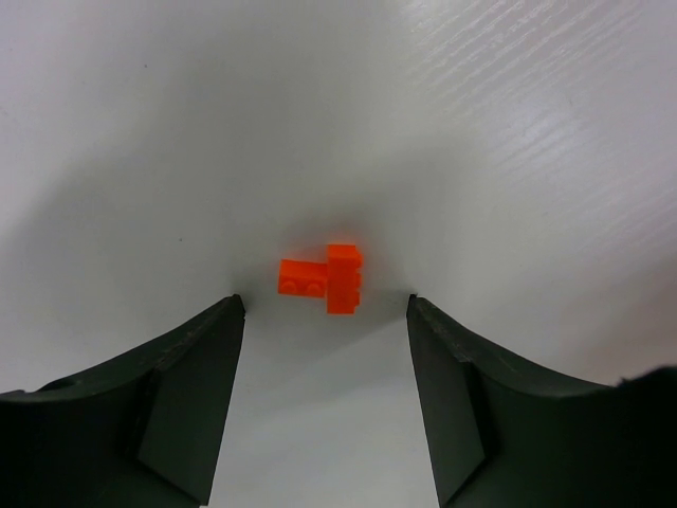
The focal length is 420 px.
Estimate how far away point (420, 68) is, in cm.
10.9
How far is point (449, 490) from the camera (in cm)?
9.5
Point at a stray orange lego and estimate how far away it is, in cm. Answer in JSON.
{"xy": [334, 279], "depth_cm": 13.8}
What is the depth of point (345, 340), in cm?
16.0
